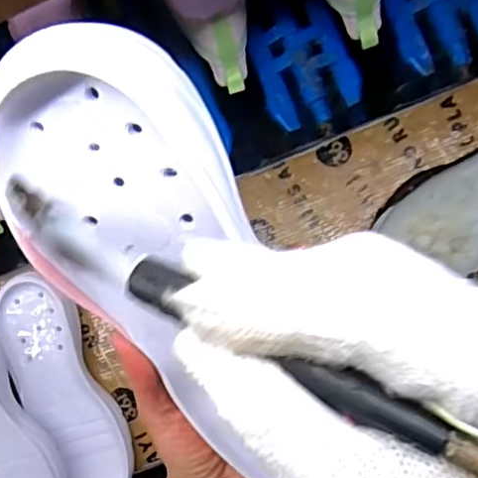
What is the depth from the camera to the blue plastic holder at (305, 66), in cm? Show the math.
Opposite edges: (280, 13), (324, 128)
True span across the line of sight ≈ 12.3 cm
Span in pixels = √((324 − 280)² + (128 − 13)²) = 123 px
Focal length ≈ 610 px
Depth = focal length × true span ÷ span in pixels = 610 × 12.3 ÷ 123 = 61.0 cm
